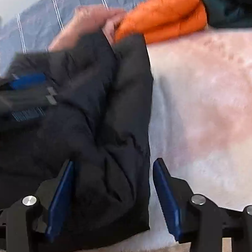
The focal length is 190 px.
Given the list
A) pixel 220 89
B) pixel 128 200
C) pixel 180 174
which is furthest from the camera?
pixel 220 89

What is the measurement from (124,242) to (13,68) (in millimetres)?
286

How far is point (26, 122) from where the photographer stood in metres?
0.150

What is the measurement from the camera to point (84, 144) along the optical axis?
13.9cm

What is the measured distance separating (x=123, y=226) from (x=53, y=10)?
130.5 centimetres

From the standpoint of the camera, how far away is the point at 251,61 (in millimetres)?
204

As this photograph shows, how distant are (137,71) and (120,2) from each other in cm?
101.9

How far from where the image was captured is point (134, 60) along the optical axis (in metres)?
0.200

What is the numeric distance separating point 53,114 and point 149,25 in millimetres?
306

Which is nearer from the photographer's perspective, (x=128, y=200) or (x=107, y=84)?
(x=128, y=200)

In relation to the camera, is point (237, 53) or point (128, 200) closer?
point (128, 200)

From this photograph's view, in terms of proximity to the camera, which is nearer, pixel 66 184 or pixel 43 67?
pixel 66 184

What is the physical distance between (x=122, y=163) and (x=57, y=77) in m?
0.157

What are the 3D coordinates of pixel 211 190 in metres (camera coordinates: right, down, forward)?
(0.071, 0.054, 0.143)

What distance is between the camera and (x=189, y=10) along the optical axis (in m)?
0.316

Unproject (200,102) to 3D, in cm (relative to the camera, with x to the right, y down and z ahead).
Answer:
(8.7, -2.6, 21.1)

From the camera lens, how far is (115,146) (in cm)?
14.5

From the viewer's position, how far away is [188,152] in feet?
0.592

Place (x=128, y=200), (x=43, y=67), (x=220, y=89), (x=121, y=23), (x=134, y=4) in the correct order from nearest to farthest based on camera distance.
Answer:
1. (x=128, y=200)
2. (x=220, y=89)
3. (x=43, y=67)
4. (x=121, y=23)
5. (x=134, y=4)

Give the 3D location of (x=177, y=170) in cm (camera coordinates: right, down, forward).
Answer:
(4.8, 4.2, 17.3)

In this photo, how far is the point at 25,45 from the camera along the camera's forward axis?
3.556 feet

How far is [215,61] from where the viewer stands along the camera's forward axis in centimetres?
24.4

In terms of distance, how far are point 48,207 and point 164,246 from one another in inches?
4.01
